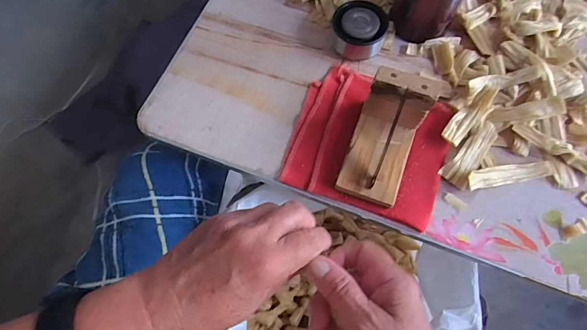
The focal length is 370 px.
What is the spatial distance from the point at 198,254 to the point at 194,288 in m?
0.02

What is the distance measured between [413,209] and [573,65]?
0.891ft

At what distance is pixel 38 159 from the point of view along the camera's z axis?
93.4 cm

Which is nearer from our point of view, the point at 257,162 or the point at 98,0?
the point at 257,162

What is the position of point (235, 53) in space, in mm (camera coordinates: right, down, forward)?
(-72, -138, 459)

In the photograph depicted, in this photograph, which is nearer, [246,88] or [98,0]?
[246,88]

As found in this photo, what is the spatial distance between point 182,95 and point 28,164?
72.9 centimetres

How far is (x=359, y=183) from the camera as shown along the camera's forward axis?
370 millimetres

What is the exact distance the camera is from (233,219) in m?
0.26

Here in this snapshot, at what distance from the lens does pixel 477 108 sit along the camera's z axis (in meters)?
0.40

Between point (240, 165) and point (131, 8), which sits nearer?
point (240, 165)

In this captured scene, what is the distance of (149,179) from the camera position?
1.480 feet

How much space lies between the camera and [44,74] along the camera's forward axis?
41.00 inches

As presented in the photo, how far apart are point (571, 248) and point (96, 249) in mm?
508

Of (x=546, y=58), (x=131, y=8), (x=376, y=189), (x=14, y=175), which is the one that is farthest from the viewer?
(x=131, y=8)

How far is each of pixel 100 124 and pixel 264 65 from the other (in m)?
0.64

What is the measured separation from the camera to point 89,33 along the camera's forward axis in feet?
3.56

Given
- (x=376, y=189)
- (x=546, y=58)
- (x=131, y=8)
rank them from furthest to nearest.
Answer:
(x=131, y=8) → (x=546, y=58) → (x=376, y=189)

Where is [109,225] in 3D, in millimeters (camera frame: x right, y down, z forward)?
(-214, 70, 436)

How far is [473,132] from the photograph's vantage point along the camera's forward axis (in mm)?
403

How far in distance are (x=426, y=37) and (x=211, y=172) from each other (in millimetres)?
326

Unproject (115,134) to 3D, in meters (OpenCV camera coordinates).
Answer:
(-0.436, -0.074, 0.915)

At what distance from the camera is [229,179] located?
66.8cm
